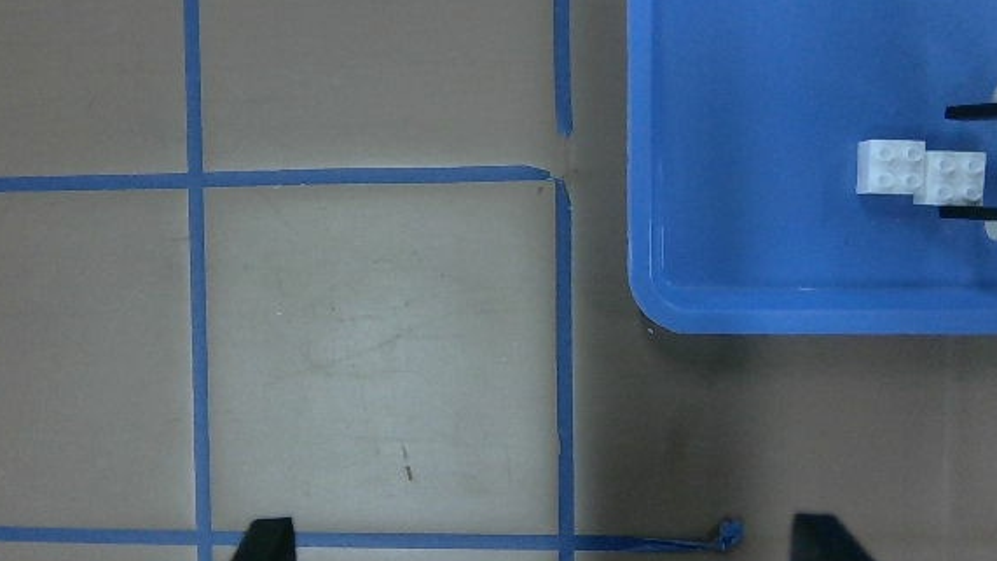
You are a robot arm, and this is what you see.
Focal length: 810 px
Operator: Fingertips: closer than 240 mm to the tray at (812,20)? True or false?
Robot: False
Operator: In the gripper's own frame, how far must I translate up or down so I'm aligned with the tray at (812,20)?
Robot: Up by 151 mm
